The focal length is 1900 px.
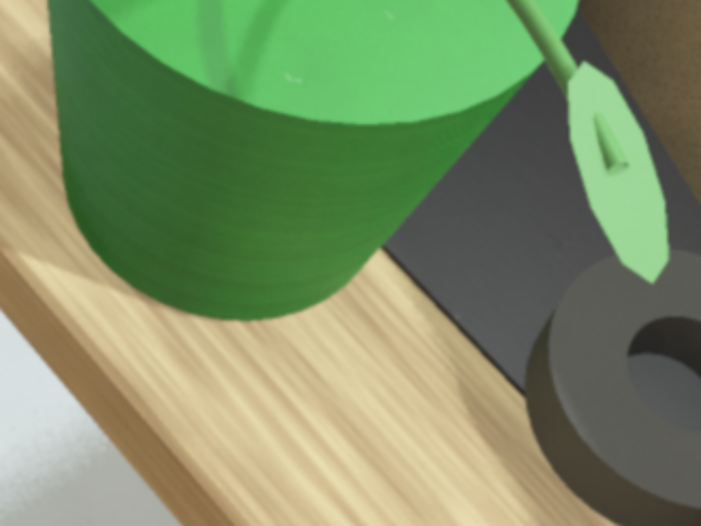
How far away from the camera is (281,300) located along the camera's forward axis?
448mm

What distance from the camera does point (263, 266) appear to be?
16.76 inches

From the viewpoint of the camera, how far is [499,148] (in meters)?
0.50

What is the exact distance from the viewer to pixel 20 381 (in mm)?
1173

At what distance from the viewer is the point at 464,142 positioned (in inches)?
15.72

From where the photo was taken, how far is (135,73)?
14.57 inches

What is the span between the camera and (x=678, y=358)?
48.0 cm

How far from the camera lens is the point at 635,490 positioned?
437mm

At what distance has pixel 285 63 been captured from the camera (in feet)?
1.20
